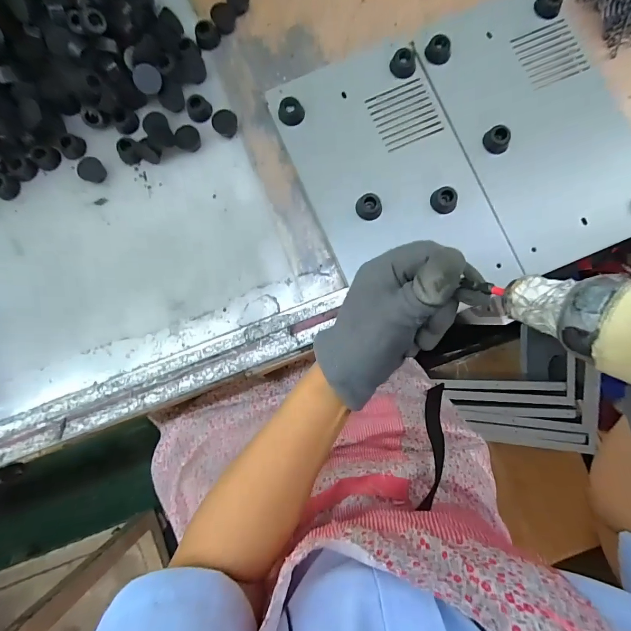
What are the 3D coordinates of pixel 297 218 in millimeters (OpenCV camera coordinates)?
(-18, -97, 359)

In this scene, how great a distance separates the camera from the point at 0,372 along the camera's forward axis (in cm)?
36.7

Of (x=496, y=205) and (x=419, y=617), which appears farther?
(x=496, y=205)

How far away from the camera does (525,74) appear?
34.3cm

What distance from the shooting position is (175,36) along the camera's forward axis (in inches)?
14.38

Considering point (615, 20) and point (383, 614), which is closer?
point (383, 614)

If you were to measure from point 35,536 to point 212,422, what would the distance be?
1.084 metres

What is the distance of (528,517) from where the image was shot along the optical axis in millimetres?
764

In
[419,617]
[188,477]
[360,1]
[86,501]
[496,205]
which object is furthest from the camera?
[86,501]

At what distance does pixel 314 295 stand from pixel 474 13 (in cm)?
32.4

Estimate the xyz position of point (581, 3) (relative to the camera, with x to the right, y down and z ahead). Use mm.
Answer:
(267, -312, 352)

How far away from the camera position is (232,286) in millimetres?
356

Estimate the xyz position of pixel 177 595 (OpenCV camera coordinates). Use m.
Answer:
(-0.087, 0.177, 0.227)

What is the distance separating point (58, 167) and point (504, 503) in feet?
3.234

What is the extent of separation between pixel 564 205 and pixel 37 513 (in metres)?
1.462

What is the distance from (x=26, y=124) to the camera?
0.353 metres

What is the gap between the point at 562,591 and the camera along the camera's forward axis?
0.618 ft

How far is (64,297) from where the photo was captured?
35.9 centimetres

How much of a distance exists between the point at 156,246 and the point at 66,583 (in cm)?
71.4

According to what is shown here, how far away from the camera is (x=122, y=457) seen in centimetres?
111.7

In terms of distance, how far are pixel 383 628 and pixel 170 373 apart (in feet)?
0.886

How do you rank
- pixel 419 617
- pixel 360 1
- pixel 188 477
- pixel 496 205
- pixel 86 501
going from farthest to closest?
pixel 86 501 → pixel 188 477 → pixel 360 1 → pixel 496 205 → pixel 419 617

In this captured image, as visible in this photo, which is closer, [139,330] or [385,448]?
[139,330]
